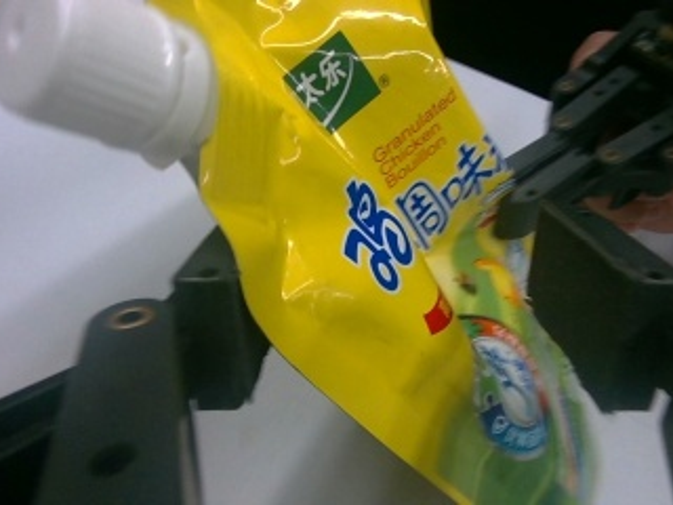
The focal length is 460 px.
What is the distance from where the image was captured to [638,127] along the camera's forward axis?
17.1 centimetres

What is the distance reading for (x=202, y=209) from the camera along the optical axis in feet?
0.781

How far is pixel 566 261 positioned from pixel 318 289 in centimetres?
5.2

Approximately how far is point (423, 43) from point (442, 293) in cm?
7.0

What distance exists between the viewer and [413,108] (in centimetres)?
12.7

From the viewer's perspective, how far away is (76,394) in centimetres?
6.4

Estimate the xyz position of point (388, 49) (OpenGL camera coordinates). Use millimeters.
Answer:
(14, 53, -118)

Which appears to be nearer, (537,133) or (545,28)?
(537,133)

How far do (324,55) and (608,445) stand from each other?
18.6cm

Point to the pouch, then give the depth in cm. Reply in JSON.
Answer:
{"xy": [385, 261], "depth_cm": 10.9}

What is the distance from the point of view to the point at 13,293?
0.186m

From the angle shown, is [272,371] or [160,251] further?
[160,251]

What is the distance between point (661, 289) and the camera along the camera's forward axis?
2.83 inches

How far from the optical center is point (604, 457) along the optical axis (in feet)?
0.575

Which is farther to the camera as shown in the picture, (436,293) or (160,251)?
(160,251)

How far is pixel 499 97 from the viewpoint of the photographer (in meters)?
0.420

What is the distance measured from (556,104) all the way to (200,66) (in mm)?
168

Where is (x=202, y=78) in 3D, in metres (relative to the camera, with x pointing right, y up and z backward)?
(-0.024, 0.031, -0.084)

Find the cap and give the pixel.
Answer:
[91, 72]
